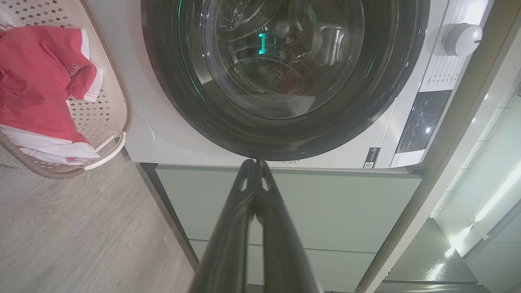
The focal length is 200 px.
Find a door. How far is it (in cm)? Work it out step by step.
Position in the image: (403, 81)
Edge pixels: (158, 80), (407, 80)
Span in the image = 407 − 158 = 249 px
Physical span ≈ 48.1 cm
Distance from the camera = focal length × physical span / span in the image = 200 × 48.1 / 249 = 38.6 cm
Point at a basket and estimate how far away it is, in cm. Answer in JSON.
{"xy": [118, 118], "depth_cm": 44.2}
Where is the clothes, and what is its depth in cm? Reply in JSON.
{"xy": [41, 81], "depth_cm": 28.5}
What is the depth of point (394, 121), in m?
0.451
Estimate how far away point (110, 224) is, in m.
0.578
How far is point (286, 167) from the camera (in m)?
0.556
